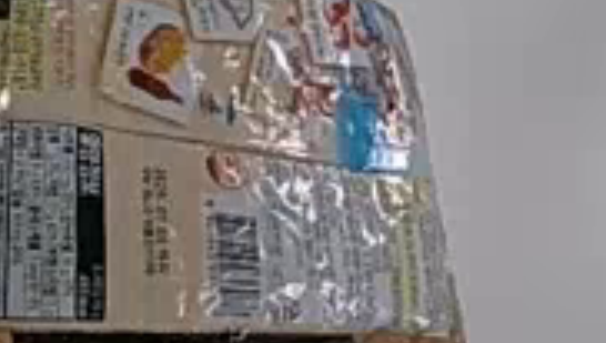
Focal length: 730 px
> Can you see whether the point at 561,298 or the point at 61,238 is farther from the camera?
the point at 561,298
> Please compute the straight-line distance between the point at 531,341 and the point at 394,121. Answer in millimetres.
129 mm
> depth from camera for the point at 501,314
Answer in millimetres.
337 mm
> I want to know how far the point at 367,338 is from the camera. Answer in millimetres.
253 mm
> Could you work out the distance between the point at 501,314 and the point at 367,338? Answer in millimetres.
109 mm
